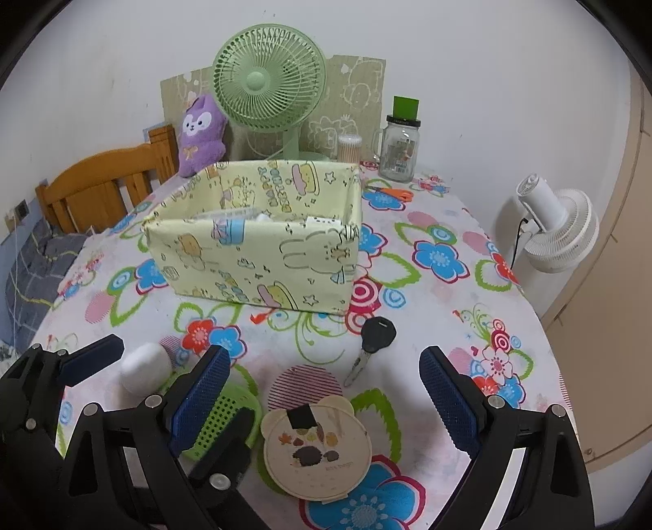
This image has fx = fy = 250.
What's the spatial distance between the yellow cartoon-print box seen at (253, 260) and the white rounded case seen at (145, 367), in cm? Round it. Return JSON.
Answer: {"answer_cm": 14}
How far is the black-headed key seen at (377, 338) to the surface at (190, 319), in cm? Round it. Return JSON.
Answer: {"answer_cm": 18}
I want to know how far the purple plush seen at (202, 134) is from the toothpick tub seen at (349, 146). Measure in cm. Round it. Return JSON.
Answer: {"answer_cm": 35}
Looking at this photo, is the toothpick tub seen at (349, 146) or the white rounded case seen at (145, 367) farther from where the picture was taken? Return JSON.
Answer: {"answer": "toothpick tub"}
